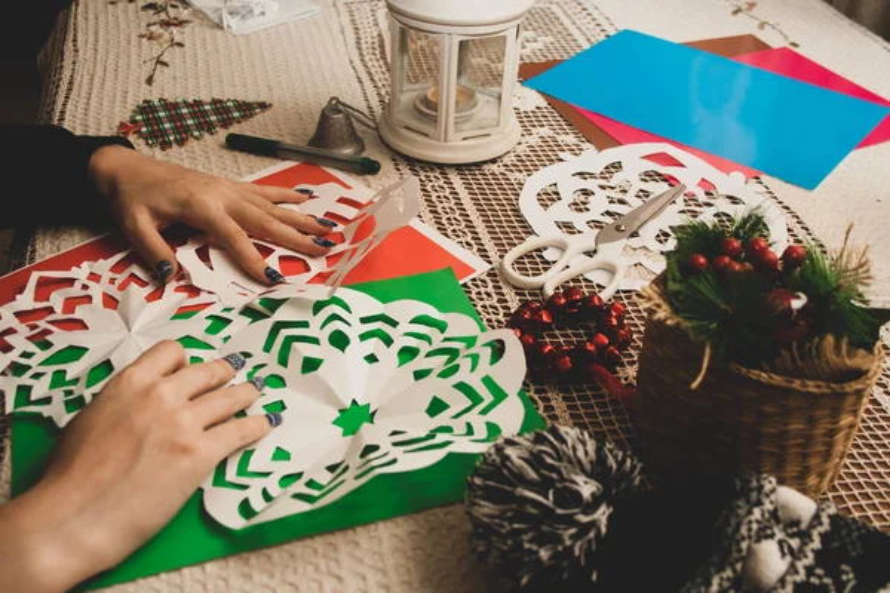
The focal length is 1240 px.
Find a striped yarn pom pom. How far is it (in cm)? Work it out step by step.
Location: (546, 506)
Endpoints: (493, 568), (604, 439)
Size in pixels = √((604 - 493)² + (568 - 439)²) = 170 px
Actual size ≈ 8.3 cm
Depth = focal length · actual size / size in pixels = 1240 · 8.3 / 170 = 60.5 cm
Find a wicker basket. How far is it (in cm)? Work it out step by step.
Location: (746, 406)
Endpoints: (637, 392), (856, 424)
Size in pixels = √((856 - 637)² + (424 - 392)²) = 221 px
Actual size ≈ 11.7 cm
Depth = focal length · actual size / size in pixels = 1240 · 11.7 / 221 = 65.6 cm
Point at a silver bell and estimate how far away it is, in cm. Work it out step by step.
Location: (337, 131)
Endpoints: (328, 100), (347, 154)
Size in pixels = √((347 - 328)² + (154 - 100)²) = 57 px
Actual size ≈ 4.5 cm
Depth = focal length · actual size / size in pixels = 1240 · 4.5 / 57 = 97.9 cm
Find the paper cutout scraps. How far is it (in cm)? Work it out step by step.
Location: (361, 399)
Endpoints: (203, 485), (515, 340)
Size in pixels = √((515 - 203)² + (485 - 340)²) = 344 px
Actual size ≈ 20.1 cm
Depth = focal length · actual size / size in pixels = 1240 · 20.1 / 344 = 72.5 cm
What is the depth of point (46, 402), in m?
0.721
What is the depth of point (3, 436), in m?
0.706
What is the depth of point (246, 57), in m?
1.131
